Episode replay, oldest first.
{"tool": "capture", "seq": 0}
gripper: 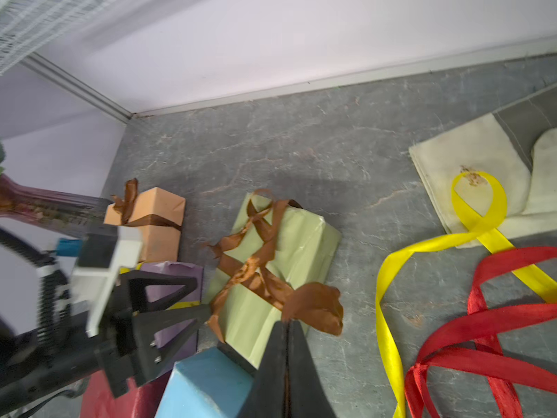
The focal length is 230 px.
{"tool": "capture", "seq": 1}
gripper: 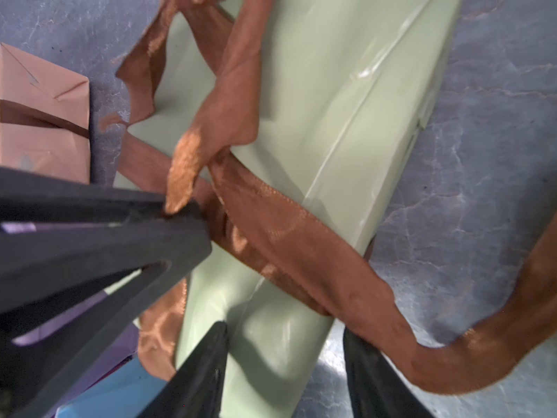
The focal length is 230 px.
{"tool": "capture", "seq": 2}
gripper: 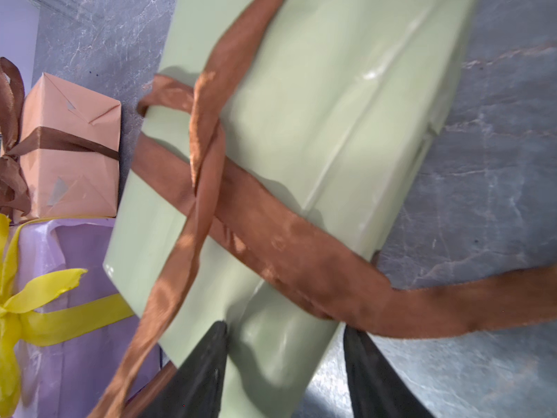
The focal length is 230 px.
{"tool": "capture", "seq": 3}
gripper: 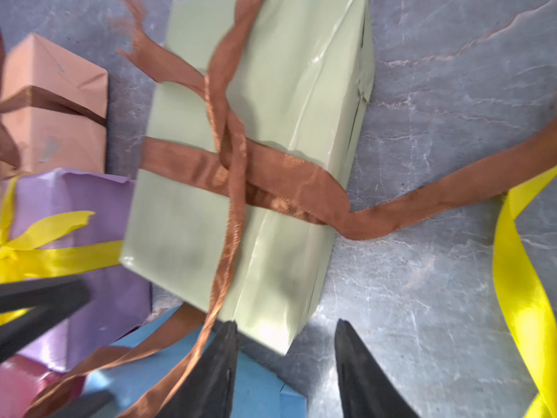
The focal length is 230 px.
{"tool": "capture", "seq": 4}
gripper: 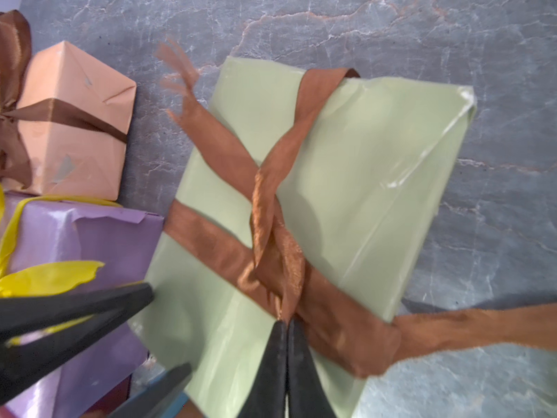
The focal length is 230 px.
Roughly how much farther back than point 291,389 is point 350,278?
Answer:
approx. 32 millimetres
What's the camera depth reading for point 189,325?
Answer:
approx. 128 millimetres
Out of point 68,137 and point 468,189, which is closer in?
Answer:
point 468,189
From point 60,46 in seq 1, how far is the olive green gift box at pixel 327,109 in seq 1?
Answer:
approx. 396 millimetres
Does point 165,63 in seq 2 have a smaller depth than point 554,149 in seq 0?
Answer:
yes
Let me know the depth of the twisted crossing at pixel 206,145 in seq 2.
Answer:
approx. 85 millimetres
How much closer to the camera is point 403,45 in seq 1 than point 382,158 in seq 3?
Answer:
94 millimetres
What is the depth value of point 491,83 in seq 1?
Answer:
approx. 106 millimetres
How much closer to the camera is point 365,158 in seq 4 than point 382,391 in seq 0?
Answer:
158 millimetres
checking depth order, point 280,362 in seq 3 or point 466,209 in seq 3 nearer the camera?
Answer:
point 466,209 in seq 3
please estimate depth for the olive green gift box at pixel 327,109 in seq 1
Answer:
approx. 75 millimetres
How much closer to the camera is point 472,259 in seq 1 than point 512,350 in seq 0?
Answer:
107 millimetres
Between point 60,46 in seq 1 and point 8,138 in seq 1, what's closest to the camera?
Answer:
point 8,138 in seq 1
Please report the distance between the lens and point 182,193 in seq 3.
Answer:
approx. 145 millimetres
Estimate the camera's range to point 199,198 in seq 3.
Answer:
approx. 140 millimetres
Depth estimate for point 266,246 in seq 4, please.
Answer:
approx. 108 millimetres
